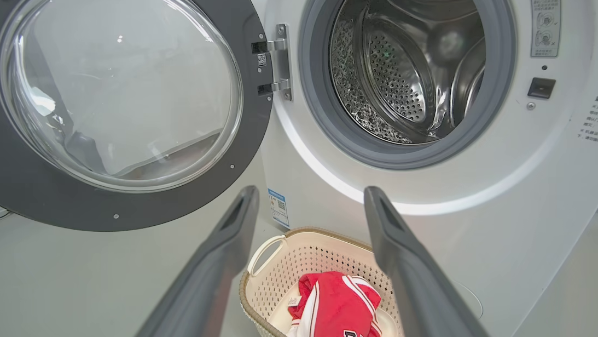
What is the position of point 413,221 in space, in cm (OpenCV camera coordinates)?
(19.2, 8.7, 44.3)

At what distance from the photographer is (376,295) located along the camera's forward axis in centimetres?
49.1

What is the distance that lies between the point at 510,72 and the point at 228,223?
1.196 feet

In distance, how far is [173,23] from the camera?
1.167 ft

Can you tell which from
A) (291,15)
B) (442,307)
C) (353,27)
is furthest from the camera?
(353,27)

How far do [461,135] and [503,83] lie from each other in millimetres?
75

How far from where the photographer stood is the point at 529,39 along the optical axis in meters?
0.284

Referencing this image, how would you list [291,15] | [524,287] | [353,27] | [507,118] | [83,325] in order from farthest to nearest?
[353,27] > [83,325] > [291,15] > [524,287] > [507,118]

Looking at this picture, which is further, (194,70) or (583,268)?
(583,268)

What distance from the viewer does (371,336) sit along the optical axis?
1.469ft

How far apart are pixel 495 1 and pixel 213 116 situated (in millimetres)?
389

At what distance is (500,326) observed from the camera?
0.421m

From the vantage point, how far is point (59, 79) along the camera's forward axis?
30.6 centimetres

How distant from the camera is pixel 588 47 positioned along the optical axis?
24.8 centimetres

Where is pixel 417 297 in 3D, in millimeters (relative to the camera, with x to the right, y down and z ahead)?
(30, 32, 64)

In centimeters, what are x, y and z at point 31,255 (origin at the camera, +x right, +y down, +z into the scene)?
(-78.2, 25.2, 73.4)

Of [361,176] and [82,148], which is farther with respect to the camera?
[361,176]

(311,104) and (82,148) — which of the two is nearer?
(82,148)

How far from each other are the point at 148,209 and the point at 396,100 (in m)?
0.690

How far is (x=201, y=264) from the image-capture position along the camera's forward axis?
0.070 meters

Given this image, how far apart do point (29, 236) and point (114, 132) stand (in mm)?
817

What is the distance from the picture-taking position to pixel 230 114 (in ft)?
1.489
